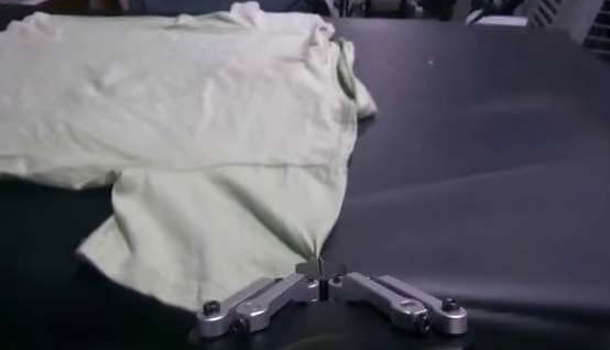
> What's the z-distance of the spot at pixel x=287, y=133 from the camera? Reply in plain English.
Seen from the camera, the spot at pixel x=287, y=133 lies at a depth of 36.0 centimetres.
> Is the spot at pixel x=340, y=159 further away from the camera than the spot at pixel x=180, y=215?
Yes.
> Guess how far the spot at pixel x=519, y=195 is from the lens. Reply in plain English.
The depth of the spot at pixel x=519, y=195 is 31.0 centimetres.
